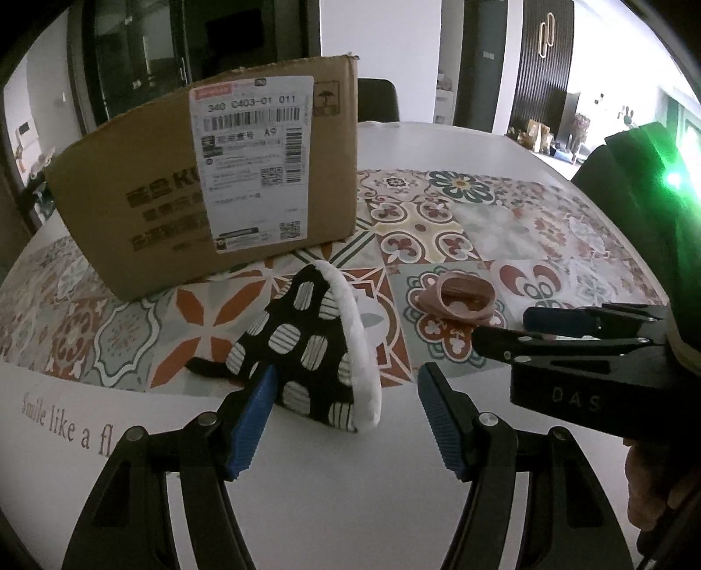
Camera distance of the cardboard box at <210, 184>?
Roughly 0.151 m.
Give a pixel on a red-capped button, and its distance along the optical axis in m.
I don't see a red-capped button.
